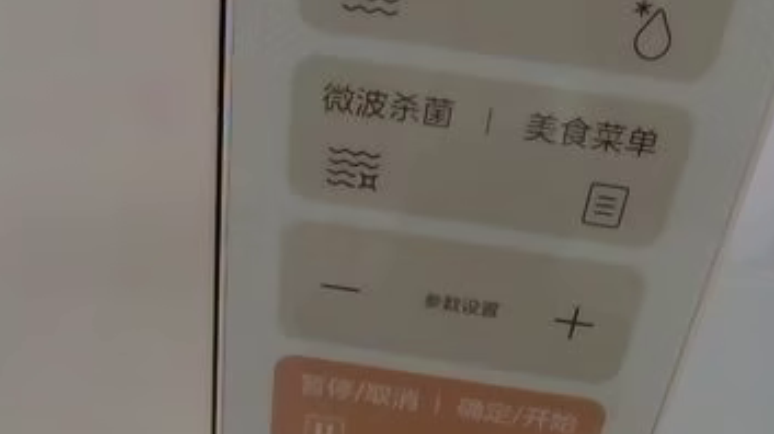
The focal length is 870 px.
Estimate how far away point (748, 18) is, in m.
0.115
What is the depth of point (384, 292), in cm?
14.2
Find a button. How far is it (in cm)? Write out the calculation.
Position in the image: (476, 305)
Edges: (281, 278), (630, 327)
Span in the image = sqrt((630 - 281)^2 + (327 - 278)^2) = 352 px
Actual span ≈ 5.8 cm
Distance from the camera = focal length * actual span / span in the image = 870 * 5.8 / 352 = 14.3 cm
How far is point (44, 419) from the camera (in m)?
0.165
